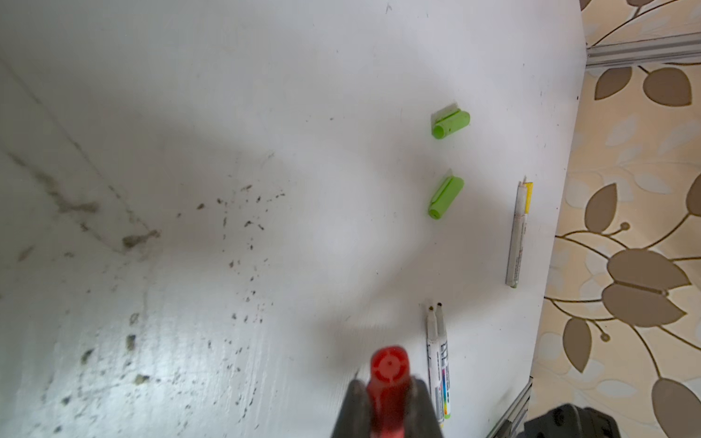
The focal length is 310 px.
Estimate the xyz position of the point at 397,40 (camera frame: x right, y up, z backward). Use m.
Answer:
(0.028, 0.096, -0.179)

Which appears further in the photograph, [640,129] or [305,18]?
[640,129]

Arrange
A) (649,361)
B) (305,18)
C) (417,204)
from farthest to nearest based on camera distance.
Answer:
(649,361) → (417,204) → (305,18)

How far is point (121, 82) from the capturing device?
98 mm

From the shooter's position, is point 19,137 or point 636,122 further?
point 636,122

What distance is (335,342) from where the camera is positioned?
0.178 m

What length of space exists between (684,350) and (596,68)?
1.913 ft

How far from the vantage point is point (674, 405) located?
521 millimetres

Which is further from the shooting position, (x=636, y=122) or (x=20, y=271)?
(x=636, y=122)

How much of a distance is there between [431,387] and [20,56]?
0.302 m

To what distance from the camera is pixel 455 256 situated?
0.911 feet

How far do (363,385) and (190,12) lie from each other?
12.1cm

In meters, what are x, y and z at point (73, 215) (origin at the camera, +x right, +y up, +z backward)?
(-0.075, 0.001, -0.095)

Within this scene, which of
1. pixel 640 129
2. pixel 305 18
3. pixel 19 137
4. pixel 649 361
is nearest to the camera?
pixel 19 137

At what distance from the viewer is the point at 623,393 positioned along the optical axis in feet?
1.878

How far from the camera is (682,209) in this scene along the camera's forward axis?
0.542 meters

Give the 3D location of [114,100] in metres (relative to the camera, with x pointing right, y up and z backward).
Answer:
(-0.066, 0.031, -0.097)

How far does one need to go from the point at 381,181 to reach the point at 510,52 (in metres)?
0.236

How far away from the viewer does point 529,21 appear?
0.335 meters

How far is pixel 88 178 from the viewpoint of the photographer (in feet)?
0.316

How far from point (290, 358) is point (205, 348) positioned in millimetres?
44

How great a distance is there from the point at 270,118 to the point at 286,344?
9.6cm

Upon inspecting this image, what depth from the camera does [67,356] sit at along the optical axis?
0.099m
